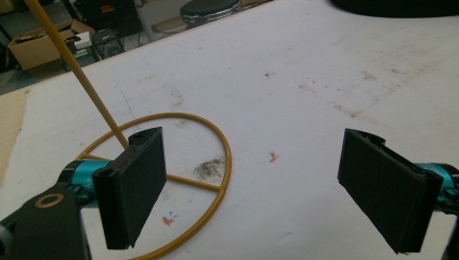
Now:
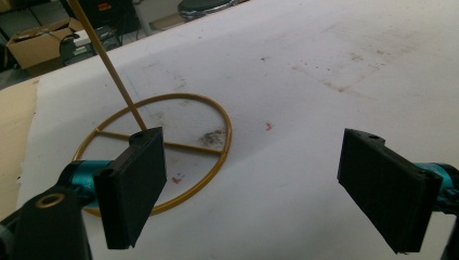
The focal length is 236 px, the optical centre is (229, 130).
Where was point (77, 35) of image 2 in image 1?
[78, 37]
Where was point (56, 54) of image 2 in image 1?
[57, 56]
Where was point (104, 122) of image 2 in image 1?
[93, 144]
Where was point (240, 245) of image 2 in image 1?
out of view
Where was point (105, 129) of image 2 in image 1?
[93, 152]
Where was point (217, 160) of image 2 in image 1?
[214, 198]
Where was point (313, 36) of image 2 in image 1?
[321, 50]
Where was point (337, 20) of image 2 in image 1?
[346, 32]
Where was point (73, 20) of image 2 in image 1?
[75, 21]
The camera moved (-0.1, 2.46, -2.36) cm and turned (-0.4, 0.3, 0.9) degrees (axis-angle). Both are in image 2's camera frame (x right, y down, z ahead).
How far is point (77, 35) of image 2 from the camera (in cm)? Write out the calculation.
Match in image 1: (78, 37)
Lens distortion: small
With the camera's turn undone = (78, 37) rotated by (0.4, -0.3, -0.9) degrees = (74, 37)
Parallax in x = 74 - 77 = -3 px, too small to triangulate
Depth by eye: about 143.8 cm
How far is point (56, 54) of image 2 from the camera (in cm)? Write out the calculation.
Match in image 1: (57, 56)
Lens distortion: small
With the camera's turn undone = (57, 56) rotated by (0.4, -0.3, -0.9) degrees = (54, 57)
Parallax in y = 57 - 54 = 3 px, too small to triangulate
Depth by eye: about 205.8 cm
